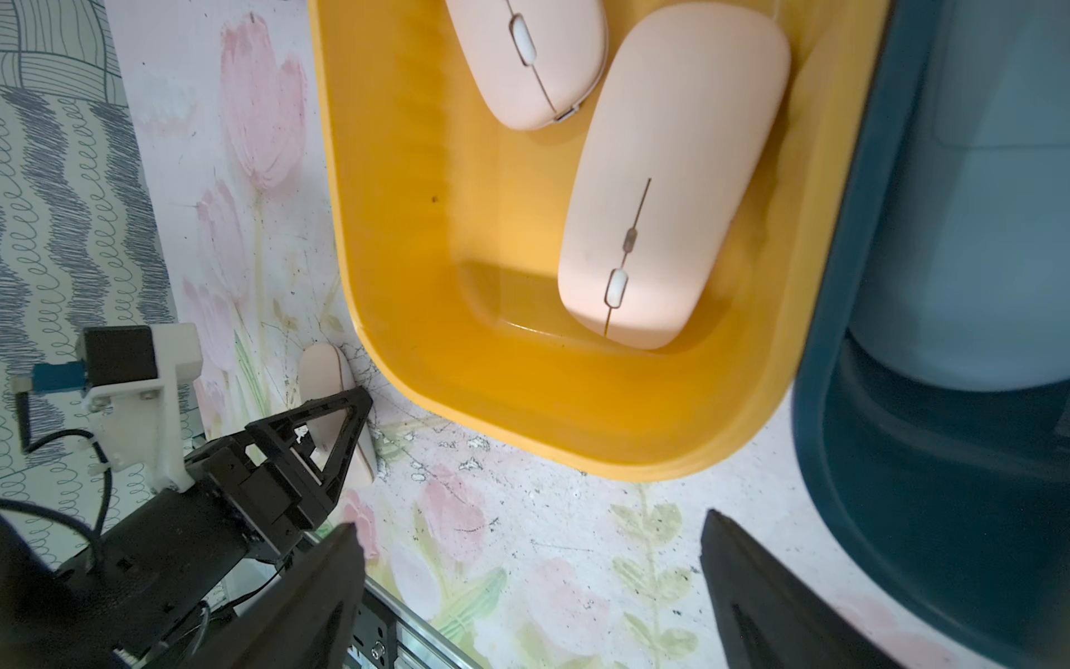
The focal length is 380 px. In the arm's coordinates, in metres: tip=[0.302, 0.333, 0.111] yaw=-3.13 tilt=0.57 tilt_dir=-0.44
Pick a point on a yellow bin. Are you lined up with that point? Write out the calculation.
Yellow bin: pixel (451, 191)
Going straight down, the gripper lands at: (580, 475)
Error right in the image: about -0.095 m
Error up in the image: about 0.092 m
Image right, in the arm's axes = (cos(yaw), sin(yaw)) = (cos(-3.13), sin(-3.13)) = (-1.000, -0.012)
Image up, in the arm's axes = (-sin(yaw), cos(yaw)) = (0.012, -1.000)
Move = error right * image right + error up * image up = -0.095 * (-1.000, -0.012) + 0.092 * (0.012, -1.000) = (0.096, -0.091) m
Goal = tip + move = (0.302, 0.333) + (0.096, -0.091) = (0.398, 0.242) m
Distance to move = sqrt(0.096^2 + (-0.091)^2) = 0.132 m
Lined up (within 0.02 m)? 0.132 >= 0.02, so no
